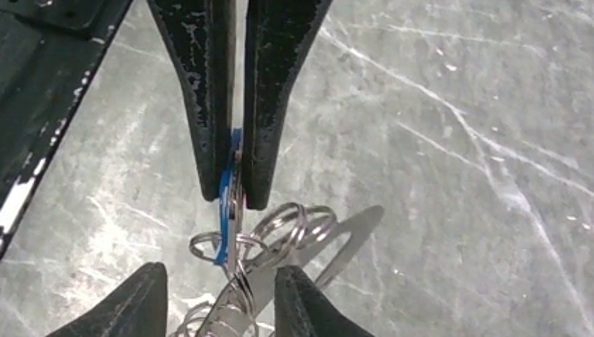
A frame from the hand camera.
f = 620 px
Of the spot at pixel (x=354, y=252) and the spot at pixel (x=123, y=46), the lower depth value goes to the spot at pixel (x=354, y=252).
